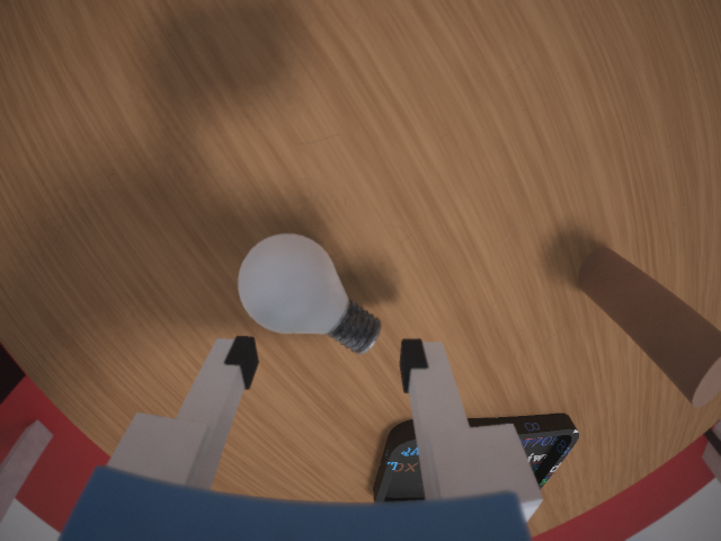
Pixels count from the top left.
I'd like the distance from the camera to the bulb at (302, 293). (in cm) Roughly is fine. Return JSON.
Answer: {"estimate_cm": 11}
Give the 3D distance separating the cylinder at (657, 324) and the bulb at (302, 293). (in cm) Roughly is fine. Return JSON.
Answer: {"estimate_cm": 13}
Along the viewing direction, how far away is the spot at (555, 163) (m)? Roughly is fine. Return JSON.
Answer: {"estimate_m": 0.13}
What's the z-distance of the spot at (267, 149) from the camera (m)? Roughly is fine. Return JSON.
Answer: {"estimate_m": 0.13}
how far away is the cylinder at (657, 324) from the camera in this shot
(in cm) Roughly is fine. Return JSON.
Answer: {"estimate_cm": 10}
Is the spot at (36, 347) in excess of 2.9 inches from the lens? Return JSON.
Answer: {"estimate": true}
